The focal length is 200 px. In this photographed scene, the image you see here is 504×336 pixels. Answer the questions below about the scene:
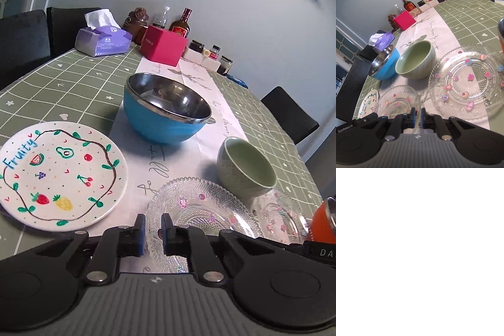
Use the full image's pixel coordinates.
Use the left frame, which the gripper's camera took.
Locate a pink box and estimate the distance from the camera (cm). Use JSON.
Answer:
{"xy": [165, 46], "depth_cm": 59.3}

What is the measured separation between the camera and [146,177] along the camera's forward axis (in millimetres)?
238

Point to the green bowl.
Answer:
[245,166]

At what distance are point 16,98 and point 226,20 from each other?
1033 millimetres

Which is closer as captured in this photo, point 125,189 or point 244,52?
point 125,189

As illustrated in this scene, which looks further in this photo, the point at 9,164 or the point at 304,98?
the point at 304,98

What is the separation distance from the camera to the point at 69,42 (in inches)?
18.66

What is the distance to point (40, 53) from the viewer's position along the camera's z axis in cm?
35.9

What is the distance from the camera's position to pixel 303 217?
0.327 metres

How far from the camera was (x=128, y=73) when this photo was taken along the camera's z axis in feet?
1.503

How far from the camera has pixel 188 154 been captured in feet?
1.006

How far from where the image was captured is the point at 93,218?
0.532ft

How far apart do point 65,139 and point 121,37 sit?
0.464m

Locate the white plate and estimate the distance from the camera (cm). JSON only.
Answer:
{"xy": [59, 172], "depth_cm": 18.5}

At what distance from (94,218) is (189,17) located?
1048mm

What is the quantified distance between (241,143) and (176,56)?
1.665ft

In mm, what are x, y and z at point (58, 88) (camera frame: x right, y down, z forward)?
(-196, -145, 297)

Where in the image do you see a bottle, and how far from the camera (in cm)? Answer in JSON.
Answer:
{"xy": [180, 25], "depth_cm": 79.0}

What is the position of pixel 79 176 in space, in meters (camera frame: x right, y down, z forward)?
(-0.093, 0.008, 0.193)

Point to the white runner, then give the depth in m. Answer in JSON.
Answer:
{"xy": [155, 166], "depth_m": 0.257}

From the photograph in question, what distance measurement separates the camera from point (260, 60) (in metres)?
0.939

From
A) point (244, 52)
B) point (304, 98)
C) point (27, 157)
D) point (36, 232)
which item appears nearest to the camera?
point (36, 232)

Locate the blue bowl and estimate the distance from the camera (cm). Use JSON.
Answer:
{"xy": [165, 113], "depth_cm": 22.4}
